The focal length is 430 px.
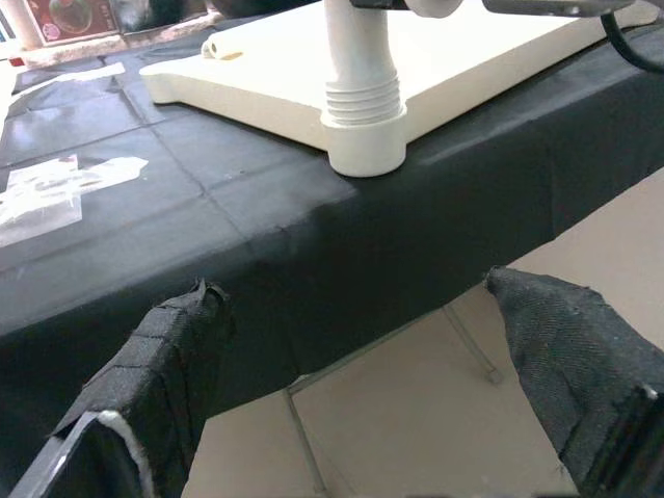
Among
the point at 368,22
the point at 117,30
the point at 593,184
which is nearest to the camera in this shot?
the point at 368,22

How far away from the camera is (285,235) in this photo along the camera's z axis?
0.248 metres

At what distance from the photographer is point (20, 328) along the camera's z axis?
20.3 cm

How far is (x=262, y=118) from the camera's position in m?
0.364

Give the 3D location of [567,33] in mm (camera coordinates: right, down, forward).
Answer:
(209, -191, 370)

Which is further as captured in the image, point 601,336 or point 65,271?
point 65,271

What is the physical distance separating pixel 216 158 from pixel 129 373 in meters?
0.294

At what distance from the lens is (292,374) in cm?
27.5

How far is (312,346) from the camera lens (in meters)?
0.272

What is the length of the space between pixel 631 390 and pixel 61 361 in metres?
0.236

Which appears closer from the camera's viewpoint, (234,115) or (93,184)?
(93,184)

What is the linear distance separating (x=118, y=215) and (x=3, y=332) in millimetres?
101

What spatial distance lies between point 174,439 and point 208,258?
6.67 inches

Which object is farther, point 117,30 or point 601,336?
point 117,30

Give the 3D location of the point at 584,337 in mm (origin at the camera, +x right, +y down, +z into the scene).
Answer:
(43, 15, 72)

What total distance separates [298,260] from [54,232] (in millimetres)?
162

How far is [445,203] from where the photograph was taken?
0.931 ft

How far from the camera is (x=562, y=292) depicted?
0.264 feet

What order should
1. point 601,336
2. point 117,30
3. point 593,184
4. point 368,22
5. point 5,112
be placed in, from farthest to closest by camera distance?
1. point 117,30
2. point 5,112
3. point 593,184
4. point 368,22
5. point 601,336

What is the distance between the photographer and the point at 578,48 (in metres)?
0.391

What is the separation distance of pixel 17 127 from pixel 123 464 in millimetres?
568

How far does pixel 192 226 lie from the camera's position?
10.02 inches

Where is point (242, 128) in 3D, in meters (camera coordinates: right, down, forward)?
(-0.083, -0.112, 0.393)
